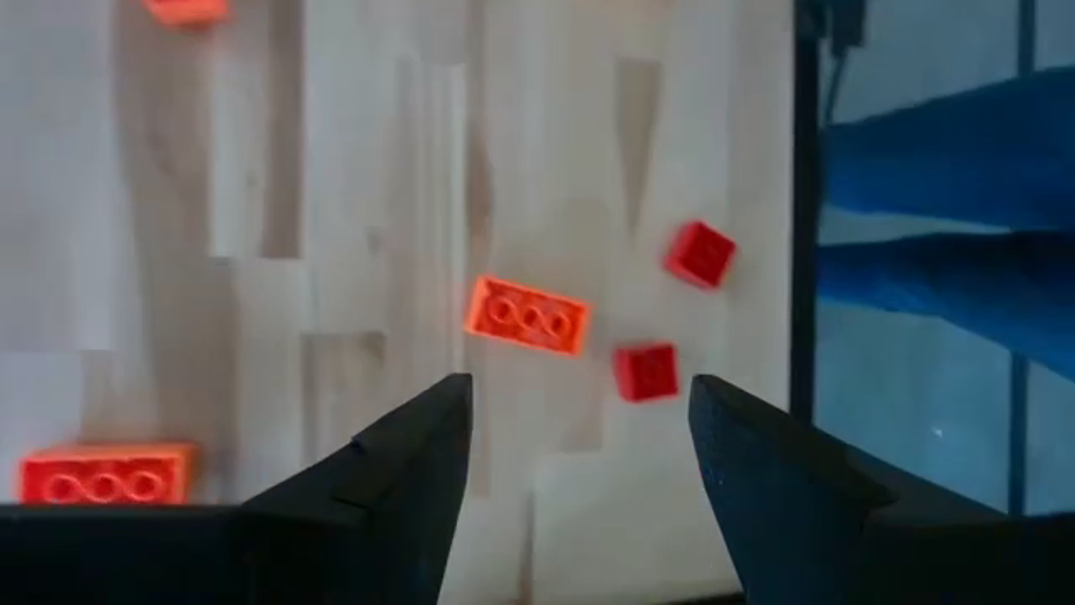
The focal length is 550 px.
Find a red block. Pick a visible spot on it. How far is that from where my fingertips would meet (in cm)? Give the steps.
Where the fingertips would meet: at (591, 402), depth ≈ 11.0 cm
Red block: at (702, 251), depth ≈ 33.6 cm
Ahead = object depth - fingertip depth = 33.6 - 11.0 = 22.6 cm
Right of the fingertips ≈ 9.0 cm
Down from the fingertips ≈ -5.4 cm
Straight-line distance = √(ahead² + right² + down²) = √(22.6² + 9.0² + (-5.4)²) = 24.9 cm
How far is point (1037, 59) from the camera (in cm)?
161.1
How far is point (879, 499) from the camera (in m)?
0.061
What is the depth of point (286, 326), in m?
0.291
